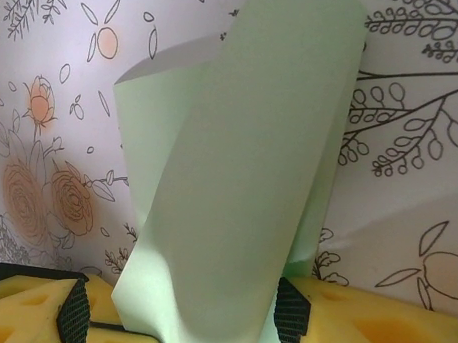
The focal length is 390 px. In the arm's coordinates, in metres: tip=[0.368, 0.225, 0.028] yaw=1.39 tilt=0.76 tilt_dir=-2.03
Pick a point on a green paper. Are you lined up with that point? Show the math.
Green paper: pixel (249, 166)
Going straight down, the gripper lands at: (192, 290)
Offset right in the picture ≈ 0.013 m
Offset up in the picture ≈ 0.034 m
Picture right, in the arm's axes = (cos(yaw), sin(yaw)) = (cos(1.39), sin(1.39)) = (0.180, 0.984)
Picture up, in the arm's axes = (-sin(yaw), cos(yaw)) = (-0.984, 0.180)
Move = offset right × picture right + offset up × picture up = 0.013 × (0.180, 0.984) + 0.034 × (-0.984, 0.180) = (-0.031, 0.019) m
Goal = tip + move = (0.368, 0.225) + (-0.031, 0.019) = (0.337, 0.244) m
Distance to move = √((-0.031)² + 0.019²) = 0.036 m
Lined up (within 0.02 m)? 0.036 ≥ 0.02, so no
